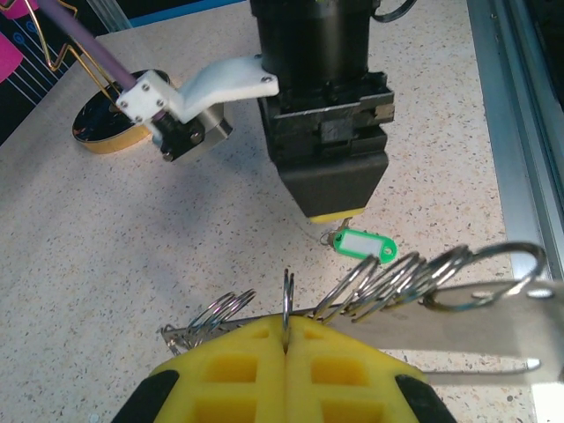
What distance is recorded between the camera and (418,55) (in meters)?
0.379

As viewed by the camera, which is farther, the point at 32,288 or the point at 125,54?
the point at 125,54

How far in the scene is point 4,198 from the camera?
0.466m

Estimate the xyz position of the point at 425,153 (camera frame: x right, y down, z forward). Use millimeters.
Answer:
(125, -50, 299)

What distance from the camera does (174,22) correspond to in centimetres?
65.2

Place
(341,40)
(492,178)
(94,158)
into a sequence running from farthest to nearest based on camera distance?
(94,158) → (492,178) → (341,40)

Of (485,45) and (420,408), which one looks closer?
(420,408)

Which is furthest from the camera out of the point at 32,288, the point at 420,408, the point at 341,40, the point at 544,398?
the point at 32,288

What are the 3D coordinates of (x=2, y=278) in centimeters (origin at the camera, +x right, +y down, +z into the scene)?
(-30.7, 7.4, 37.2)

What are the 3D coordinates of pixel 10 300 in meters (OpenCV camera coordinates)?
(-0.279, 0.091, 0.349)

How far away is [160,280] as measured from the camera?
30.6 cm

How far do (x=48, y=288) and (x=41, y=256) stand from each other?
2.08 inches

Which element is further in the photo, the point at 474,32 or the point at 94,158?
the point at 94,158

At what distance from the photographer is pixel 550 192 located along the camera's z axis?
0.251 m

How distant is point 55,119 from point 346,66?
57.8 centimetres

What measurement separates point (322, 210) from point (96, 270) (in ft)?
0.835

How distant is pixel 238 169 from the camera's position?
35.9 centimetres

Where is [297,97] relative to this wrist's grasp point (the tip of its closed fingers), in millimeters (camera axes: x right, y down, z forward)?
(6, -90, 74)

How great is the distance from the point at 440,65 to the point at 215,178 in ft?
0.869

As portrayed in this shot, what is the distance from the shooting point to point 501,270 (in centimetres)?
22.6

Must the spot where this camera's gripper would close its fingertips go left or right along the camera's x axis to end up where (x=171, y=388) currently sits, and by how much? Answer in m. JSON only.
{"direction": "left", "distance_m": 0.021}

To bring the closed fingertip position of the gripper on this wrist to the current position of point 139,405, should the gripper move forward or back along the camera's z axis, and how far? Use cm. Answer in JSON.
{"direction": "back", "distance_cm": 3.8}

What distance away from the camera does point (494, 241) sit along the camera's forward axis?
238 mm

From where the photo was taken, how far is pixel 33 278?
1.170ft

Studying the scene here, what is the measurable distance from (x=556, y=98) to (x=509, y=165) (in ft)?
0.270

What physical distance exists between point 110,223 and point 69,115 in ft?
0.987

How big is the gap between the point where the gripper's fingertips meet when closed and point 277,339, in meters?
0.017
